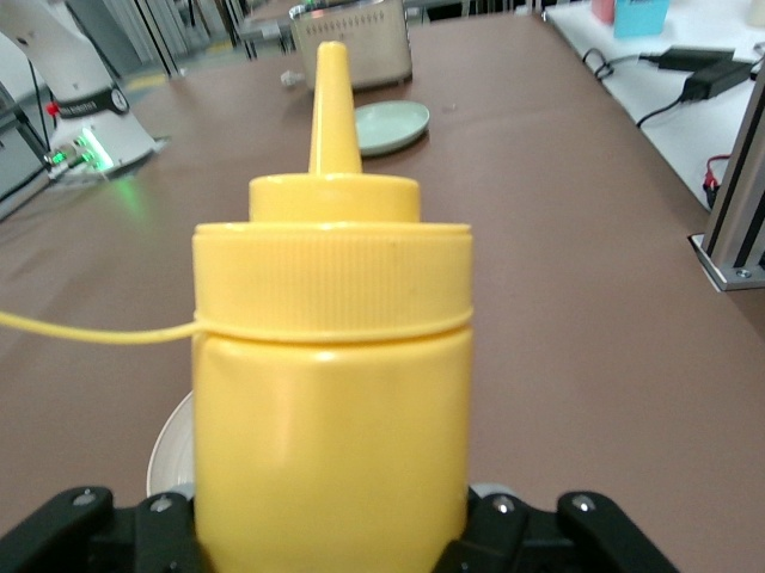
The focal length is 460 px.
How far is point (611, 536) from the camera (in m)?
0.095
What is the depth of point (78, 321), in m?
0.594
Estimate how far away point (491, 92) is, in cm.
92.2
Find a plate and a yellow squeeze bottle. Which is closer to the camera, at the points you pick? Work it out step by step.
Plate: pixel (389, 125), depth ≈ 85.4 cm
Yellow squeeze bottle: pixel (332, 346), depth ≈ 7.7 cm
Compare the depths: 7.7 < 85.4
Answer: yellow squeeze bottle
